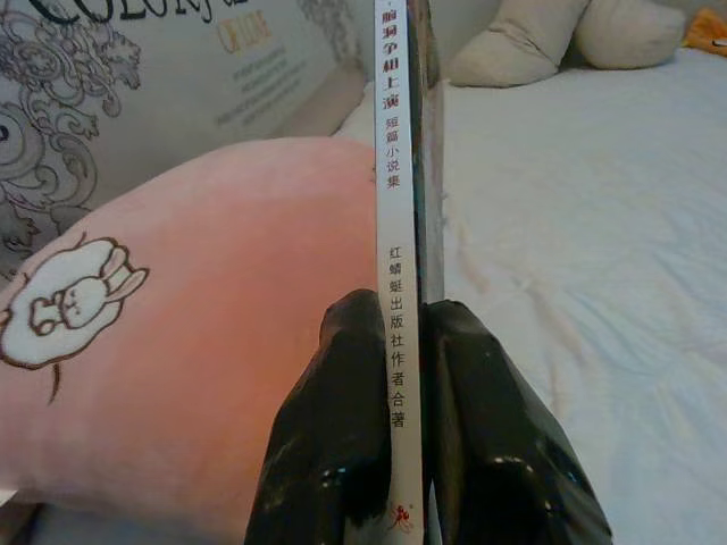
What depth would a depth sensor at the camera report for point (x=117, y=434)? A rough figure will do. 194mm
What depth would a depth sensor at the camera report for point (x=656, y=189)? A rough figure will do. 534mm
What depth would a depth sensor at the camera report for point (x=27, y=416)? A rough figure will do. 201mm
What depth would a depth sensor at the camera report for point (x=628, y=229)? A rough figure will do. 468mm
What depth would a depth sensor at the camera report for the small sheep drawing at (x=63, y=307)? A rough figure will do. 230mm
